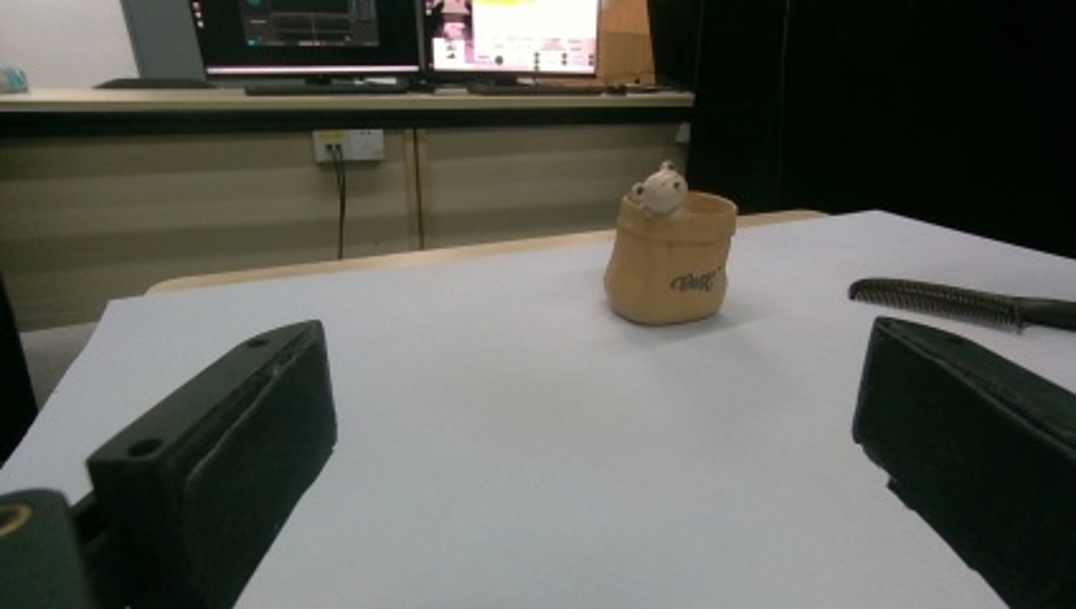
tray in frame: no
